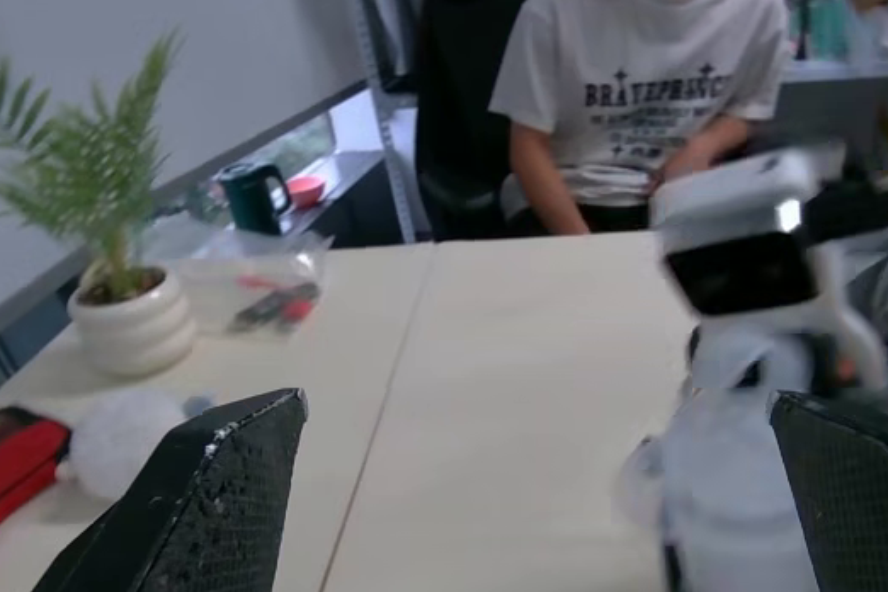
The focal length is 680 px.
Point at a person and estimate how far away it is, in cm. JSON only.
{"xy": [645, 91], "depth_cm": 114.3}
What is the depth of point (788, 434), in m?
0.093
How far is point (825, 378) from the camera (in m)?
0.227
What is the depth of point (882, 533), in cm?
7.4
